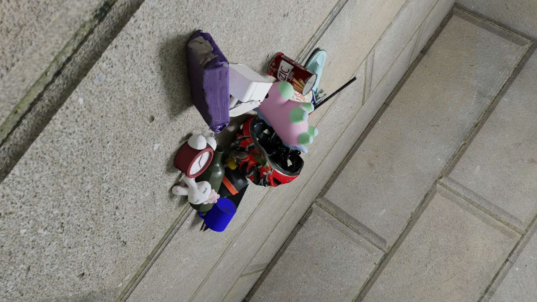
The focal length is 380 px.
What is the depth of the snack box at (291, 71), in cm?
105.4
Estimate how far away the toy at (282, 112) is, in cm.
103.5
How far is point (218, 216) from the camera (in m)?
1.208
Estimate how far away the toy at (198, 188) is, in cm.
101.4
